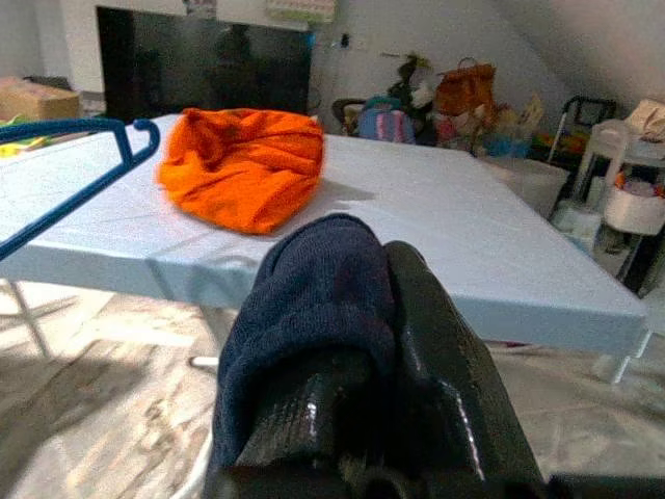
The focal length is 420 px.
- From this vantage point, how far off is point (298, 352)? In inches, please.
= 2.4
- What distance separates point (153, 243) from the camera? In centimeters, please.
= 40.1
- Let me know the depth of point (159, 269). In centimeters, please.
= 38.3
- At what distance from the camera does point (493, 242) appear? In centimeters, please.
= 48.5
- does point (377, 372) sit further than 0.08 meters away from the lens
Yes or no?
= no
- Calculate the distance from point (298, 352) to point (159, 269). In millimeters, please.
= 356
